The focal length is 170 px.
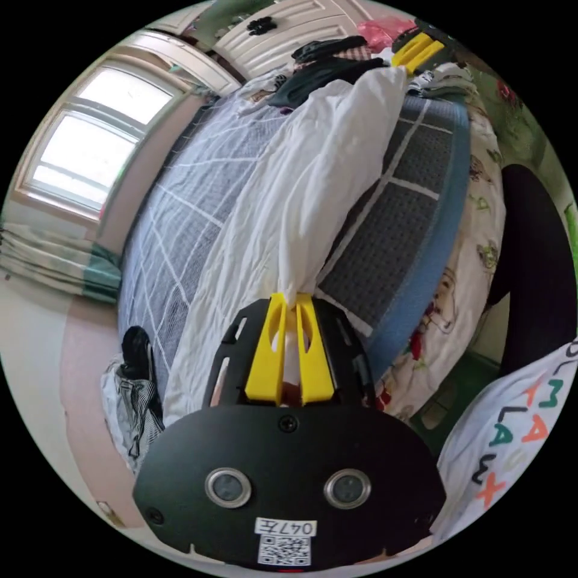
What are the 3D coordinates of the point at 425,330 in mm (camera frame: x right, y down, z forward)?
(130, 34, 133)

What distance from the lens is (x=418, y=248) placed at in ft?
0.461

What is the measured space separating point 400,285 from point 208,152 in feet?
2.725

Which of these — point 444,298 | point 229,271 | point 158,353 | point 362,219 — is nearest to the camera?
point 444,298

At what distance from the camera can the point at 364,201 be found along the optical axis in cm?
17.6

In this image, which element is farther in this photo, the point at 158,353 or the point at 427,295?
the point at 158,353

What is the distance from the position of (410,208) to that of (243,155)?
42.6 cm

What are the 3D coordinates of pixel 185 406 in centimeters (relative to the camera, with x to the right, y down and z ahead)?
(-23.3, 24.2, 27.4)

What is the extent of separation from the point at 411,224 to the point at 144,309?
76.0 centimetres

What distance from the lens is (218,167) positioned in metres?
0.404

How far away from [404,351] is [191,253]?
0.437 metres

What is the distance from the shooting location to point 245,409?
50 mm

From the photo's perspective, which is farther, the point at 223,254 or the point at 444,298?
the point at 223,254

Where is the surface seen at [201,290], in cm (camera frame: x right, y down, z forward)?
(-17.5, -0.8, 29.9)

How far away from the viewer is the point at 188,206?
0.441 m

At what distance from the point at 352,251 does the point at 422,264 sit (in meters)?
0.075

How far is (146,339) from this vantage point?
41.7 centimetres

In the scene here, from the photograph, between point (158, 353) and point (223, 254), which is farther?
point (158, 353)

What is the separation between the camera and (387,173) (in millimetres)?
166

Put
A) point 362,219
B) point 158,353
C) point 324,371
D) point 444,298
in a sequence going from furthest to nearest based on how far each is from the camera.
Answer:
point 158,353, point 362,219, point 444,298, point 324,371

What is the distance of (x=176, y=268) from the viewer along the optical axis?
0.385 metres

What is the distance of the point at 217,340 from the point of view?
24.8 centimetres

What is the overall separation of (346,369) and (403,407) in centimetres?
13.8
